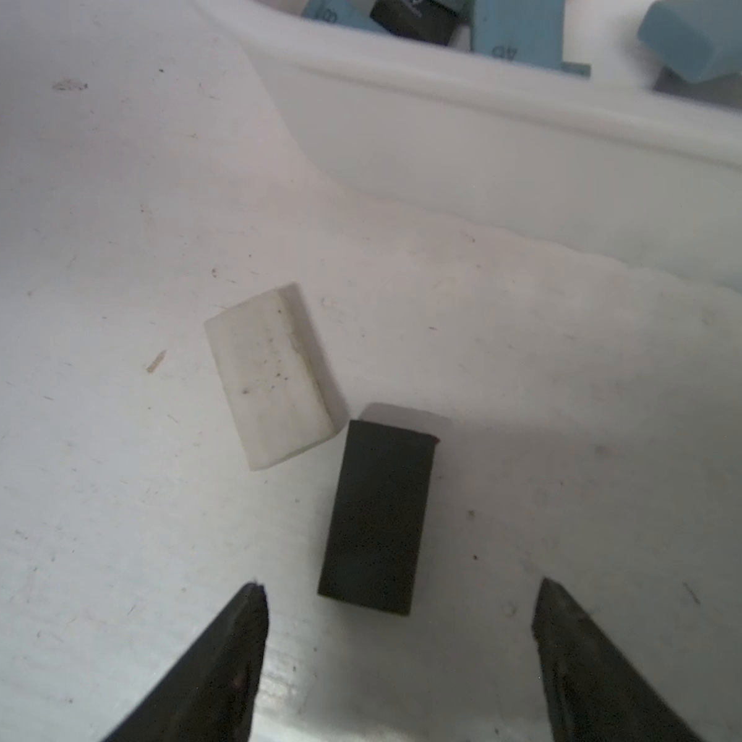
To place a cup beside the black eraser at pixel <378, 516> on the side away from the blue eraser at pixel <712, 39>, should it go right or left of the black eraser at pixel <378, 516> in the image?
left
If the photo is cropped starting at the upper edge, would the black eraser at pixel <378, 516> be removed before the teal eraser at pixel <517, 29>?
no
If this picture were rotated 90 degrees clockwise, which of the blue eraser at pixel <712, 39> or the black eraser at pixel <378, 516> would be further left?
the black eraser
Which side of the frame, right or left, would you cut away to lose the teal eraser at pixel <517, 29> while keeping the black eraser at pixel <378, 516>?
right
Using only one horizontal arrow key, which one, right or left, walks a crosshair from the teal eraser at pixel <517, 29> onto the blue eraser at pixel <712, 39>?
right
